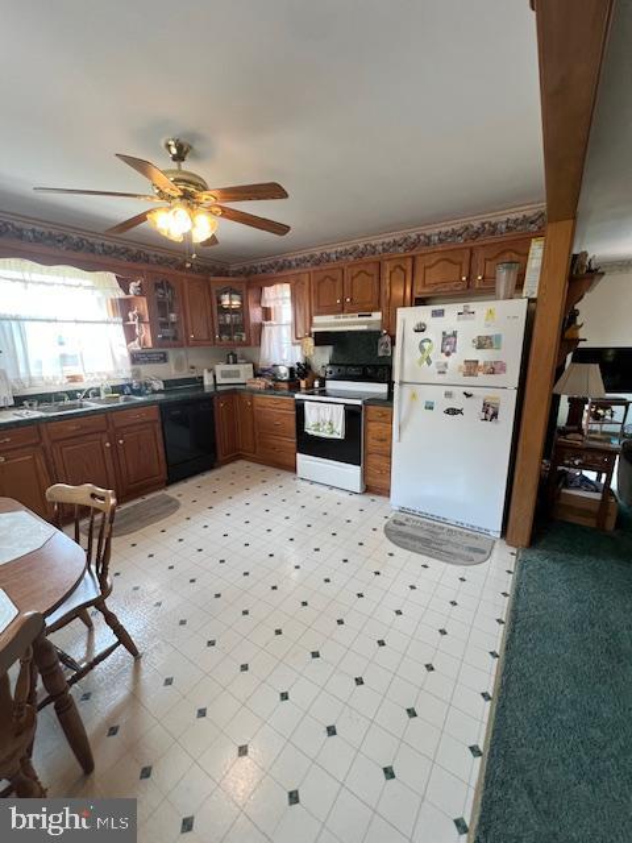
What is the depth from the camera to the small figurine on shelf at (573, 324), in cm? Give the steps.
Edge pixels: (576, 307), (569, 341)
Physical span across the line of sight ≈ 24.9 cm
Span in the image = √((576 - 569)² + (341 - 307)²) = 35 px
Focal length ≈ 340 px
Distance from the camera = focal length × physical span / span in the image = 340 × 24.9 / 35 = 241.9 cm
